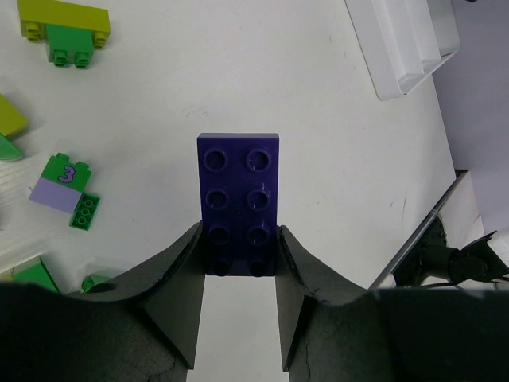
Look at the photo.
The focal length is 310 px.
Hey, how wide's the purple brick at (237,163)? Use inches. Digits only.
1.2
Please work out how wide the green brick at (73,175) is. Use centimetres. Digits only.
1.9
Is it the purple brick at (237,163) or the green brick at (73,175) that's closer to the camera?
purple brick
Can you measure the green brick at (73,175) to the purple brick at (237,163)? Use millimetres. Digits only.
192
